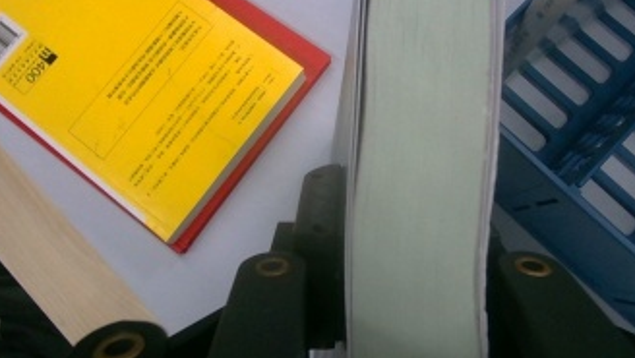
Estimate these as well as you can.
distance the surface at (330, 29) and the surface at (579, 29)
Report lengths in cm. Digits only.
18.4

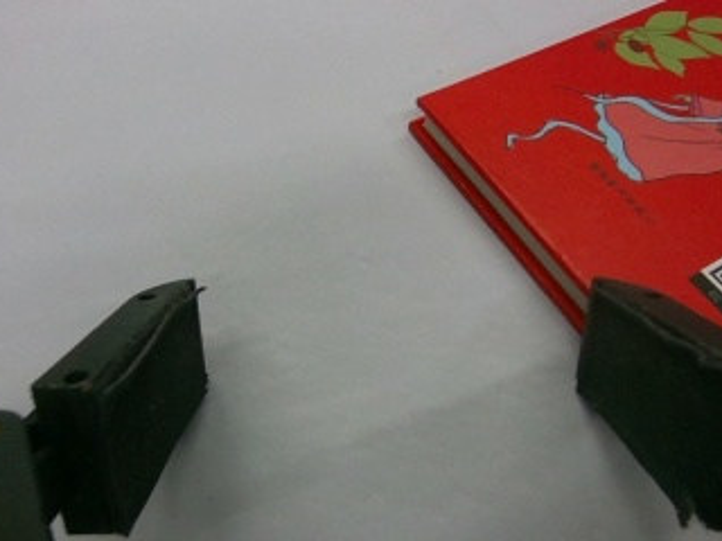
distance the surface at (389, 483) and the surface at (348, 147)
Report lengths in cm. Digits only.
8.4

